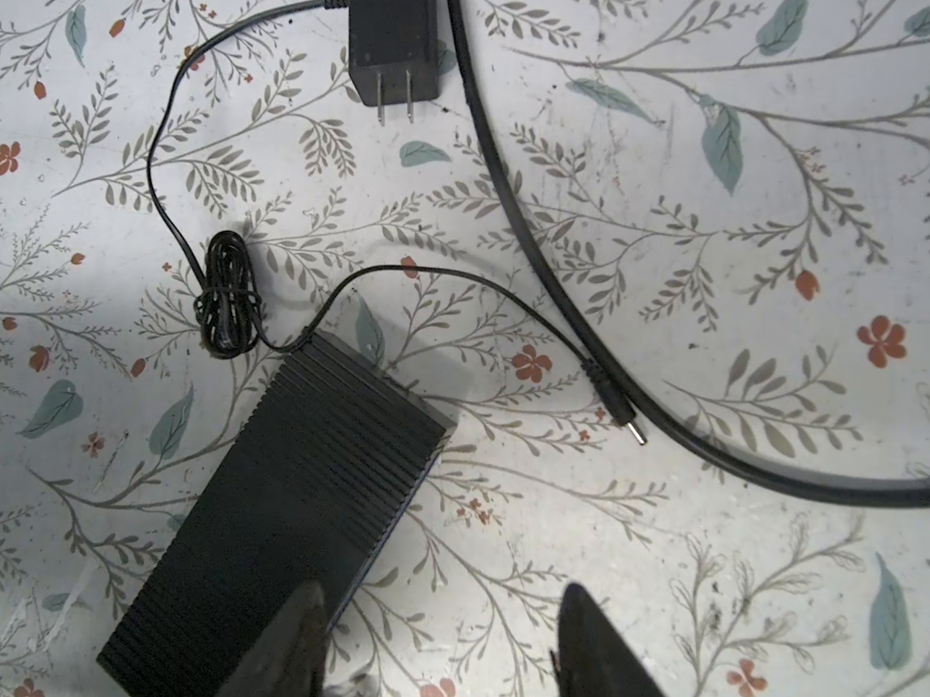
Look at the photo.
vertical distance from gripper axis to the black adapter seen at (392, 22) (tool frame) in mm? Number only. Count down as positive. Answer: -104
Is the target, the black ribbed box seen at (300, 507), left or right of where the fingers are? Answer: left
How far ahead along the tool axis is the black adapter seen at (392, 22) from the TCP in mm? Number only. Answer: 167
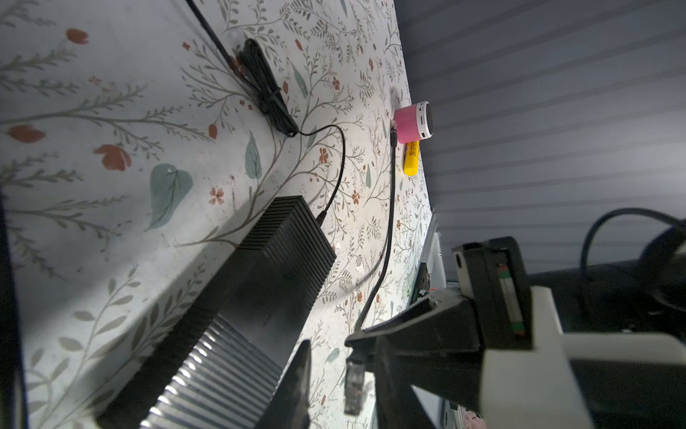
vertical distance from gripper axis to the pink speaker seen at (413, 118) (tool frame) in mm? Number only. Use signs: + is down. Answer: -38
Is the target, the yellow tube seen at (411, 168), left or right of where the fingers are? Answer: right
How far ahead along the tool axis is the yellow tube seen at (411, 168) from the TCP in mm? Number only. Answer: 395
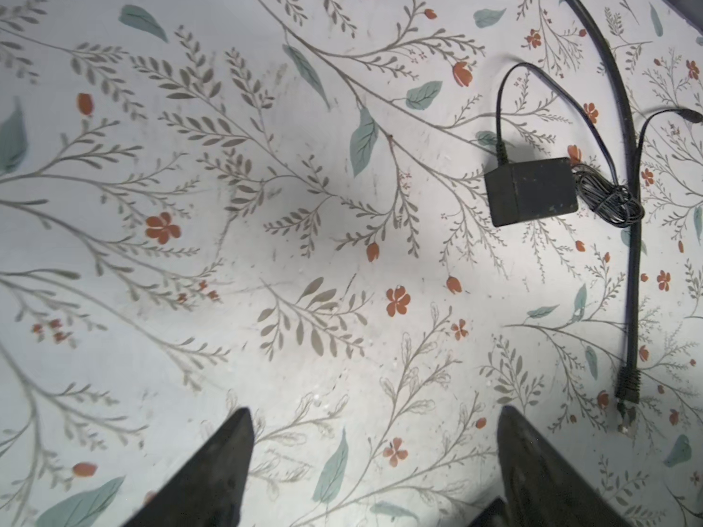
vertical distance from gripper axis to the adapter seen at (530, 188) (tool frame) in mm? Number only. Use signs: + is down. Answer: -28
Is the target, the adapter seen at (530, 188), left or right of where the fingers are? Answer: right
How far ahead along the tool axis is the adapter seen at (530, 188) from the TCP in mm? Number only. Answer: 126
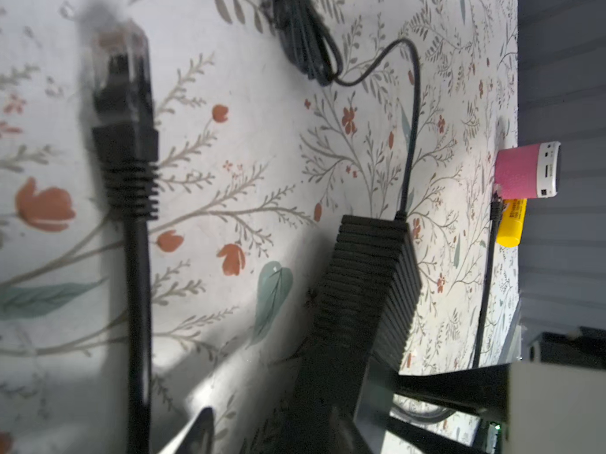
vertical distance from gripper axis to the pink speaker seen at (525, 165) (tool frame) in mm? Number only. Count down as positive. Answer: -18
Is the target, the yellow tube seen at (508, 237), left or right of where the fingers are? Answer: right
How far ahead along the tool axis is the yellow tube seen at (508, 237) from the TCP in mm? Number only. Answer: 296
